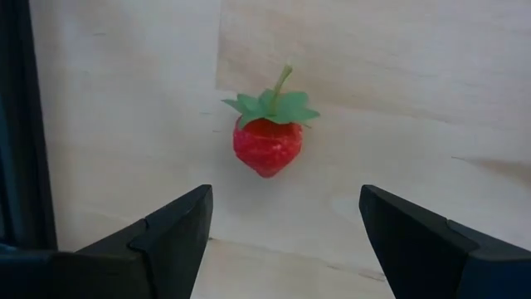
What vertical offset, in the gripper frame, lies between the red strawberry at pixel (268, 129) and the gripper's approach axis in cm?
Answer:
up 2.7 cm
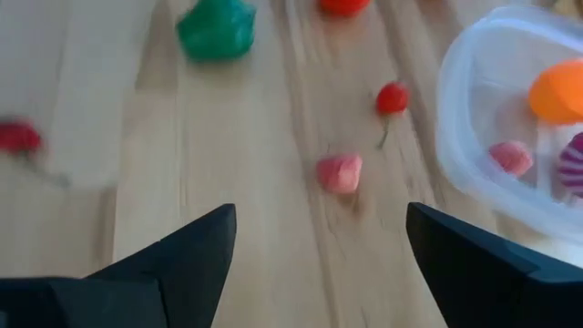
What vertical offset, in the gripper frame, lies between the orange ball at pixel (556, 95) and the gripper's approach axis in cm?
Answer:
up 2.6 cm
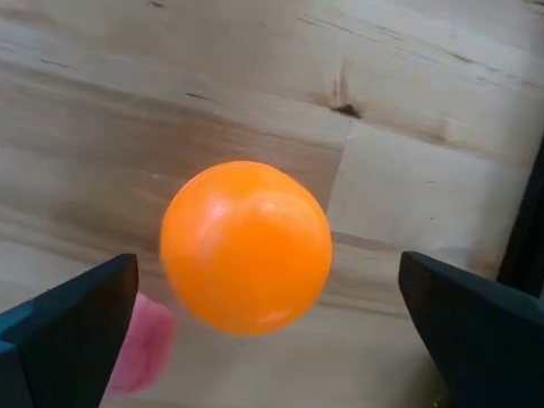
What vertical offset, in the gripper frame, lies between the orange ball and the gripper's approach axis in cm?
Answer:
up 1.6 cm
